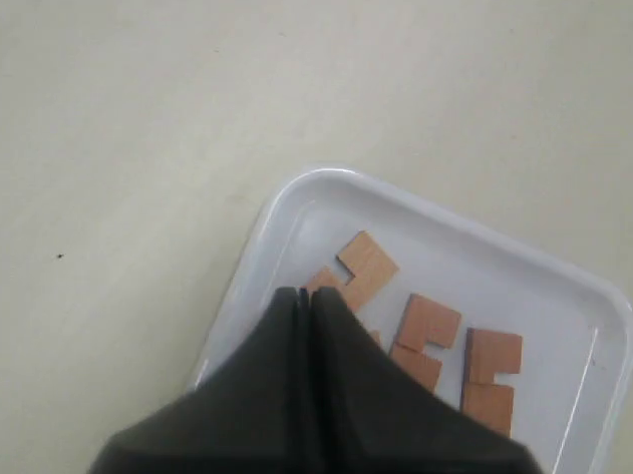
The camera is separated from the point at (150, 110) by 226 millimeters.
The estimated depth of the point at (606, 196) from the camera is 252 millimeters.
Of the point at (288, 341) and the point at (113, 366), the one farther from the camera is the point at (113, 366).
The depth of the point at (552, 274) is 241 millimeters.
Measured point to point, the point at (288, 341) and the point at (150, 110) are 172 millimeters apart.
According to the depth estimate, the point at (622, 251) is 251 millimeters from the camera.
